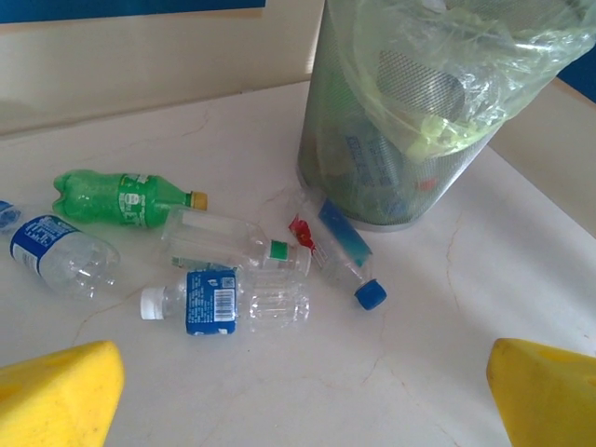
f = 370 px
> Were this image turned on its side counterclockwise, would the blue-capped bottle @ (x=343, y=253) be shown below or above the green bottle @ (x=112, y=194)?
Above.
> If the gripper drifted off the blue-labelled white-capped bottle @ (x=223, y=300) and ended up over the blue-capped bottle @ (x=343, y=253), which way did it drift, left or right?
Right.
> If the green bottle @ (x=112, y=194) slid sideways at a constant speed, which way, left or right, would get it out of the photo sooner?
Left.
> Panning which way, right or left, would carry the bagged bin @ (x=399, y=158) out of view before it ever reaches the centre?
Left.
